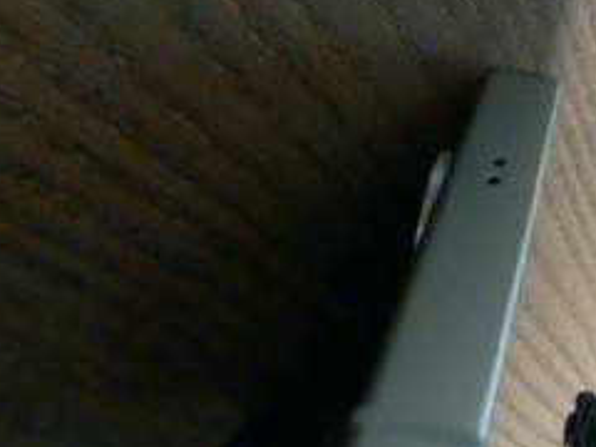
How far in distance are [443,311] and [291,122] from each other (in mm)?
21

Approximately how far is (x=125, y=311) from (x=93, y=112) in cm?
2.0

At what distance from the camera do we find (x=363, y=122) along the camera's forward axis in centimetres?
7.9

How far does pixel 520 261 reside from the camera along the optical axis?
7.4cm

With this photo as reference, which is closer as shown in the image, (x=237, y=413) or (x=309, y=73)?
(x=309, y=73)

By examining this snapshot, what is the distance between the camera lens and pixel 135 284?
2.87 inches

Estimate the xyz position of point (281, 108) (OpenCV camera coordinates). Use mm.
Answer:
(-1, -10, 71)

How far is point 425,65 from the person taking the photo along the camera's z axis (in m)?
0.079

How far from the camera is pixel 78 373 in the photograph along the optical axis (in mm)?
75

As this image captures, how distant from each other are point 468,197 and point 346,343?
0.093 ft

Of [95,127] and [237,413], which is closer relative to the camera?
[95,127]

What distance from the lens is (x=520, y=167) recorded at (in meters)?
0.081

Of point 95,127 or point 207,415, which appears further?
point 207,415

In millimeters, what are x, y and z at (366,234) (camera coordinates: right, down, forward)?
(8, 1, 89)

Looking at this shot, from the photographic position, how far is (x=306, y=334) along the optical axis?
0.092 m

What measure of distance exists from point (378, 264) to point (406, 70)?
0.025 meters

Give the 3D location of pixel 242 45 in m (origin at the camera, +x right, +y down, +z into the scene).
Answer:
(-0.004, -0.014, 0.065)

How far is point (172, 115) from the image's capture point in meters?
0.065

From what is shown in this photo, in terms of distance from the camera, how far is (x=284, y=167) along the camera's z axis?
0.248ft
